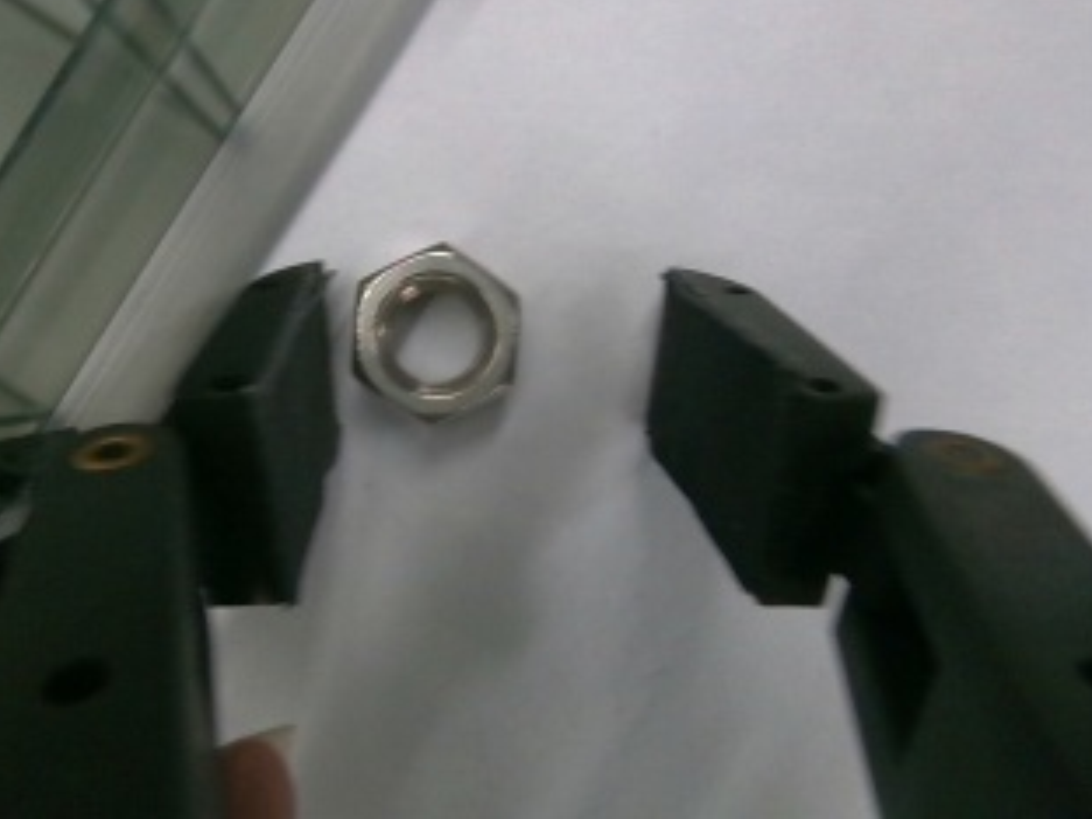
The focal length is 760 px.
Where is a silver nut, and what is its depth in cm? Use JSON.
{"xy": [432, 271], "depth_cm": 9.5}
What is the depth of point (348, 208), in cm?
10.5
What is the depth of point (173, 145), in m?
0.105
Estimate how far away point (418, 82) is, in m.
0.105
